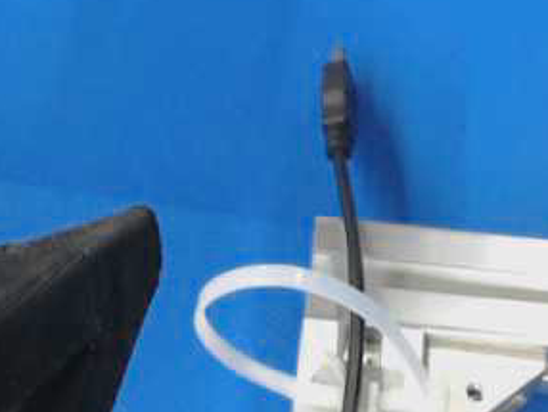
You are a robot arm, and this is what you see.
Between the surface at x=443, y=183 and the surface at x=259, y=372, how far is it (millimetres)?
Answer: 89 mm
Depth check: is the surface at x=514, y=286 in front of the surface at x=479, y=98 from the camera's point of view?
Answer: Yes
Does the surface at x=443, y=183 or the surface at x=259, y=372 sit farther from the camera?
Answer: The surface at x=443, y=183
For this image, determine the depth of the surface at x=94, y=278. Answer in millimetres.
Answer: 133 mm
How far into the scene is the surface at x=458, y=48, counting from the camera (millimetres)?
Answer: 385 mm
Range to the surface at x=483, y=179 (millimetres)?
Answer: 354 mm
